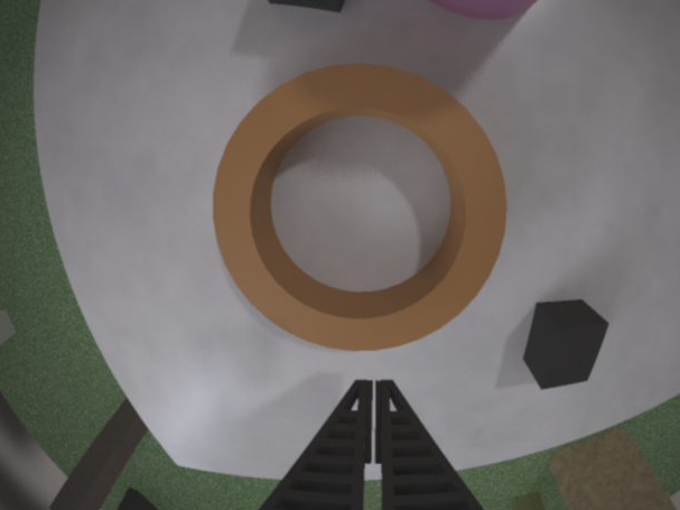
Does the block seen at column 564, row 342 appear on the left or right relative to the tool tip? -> Right.
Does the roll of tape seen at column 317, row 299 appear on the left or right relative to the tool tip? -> Left.
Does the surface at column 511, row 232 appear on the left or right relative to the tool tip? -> Right.
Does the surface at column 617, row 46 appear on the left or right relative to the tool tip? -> Right.
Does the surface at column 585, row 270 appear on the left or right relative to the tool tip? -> Right.
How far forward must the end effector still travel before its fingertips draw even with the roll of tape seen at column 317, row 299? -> 2.8 centimeters.
